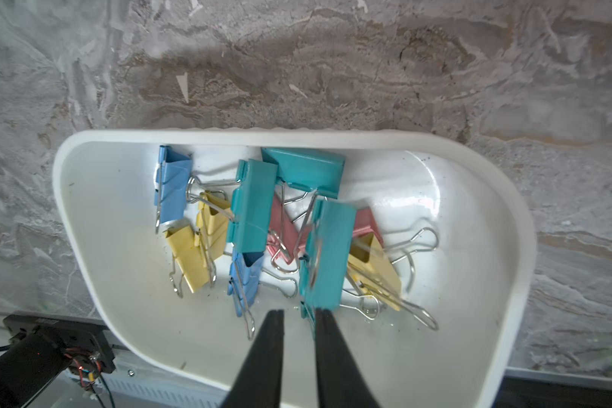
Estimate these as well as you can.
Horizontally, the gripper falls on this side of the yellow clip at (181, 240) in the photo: right
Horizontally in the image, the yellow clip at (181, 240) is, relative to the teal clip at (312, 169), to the left.
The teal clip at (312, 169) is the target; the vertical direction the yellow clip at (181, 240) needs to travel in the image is up.
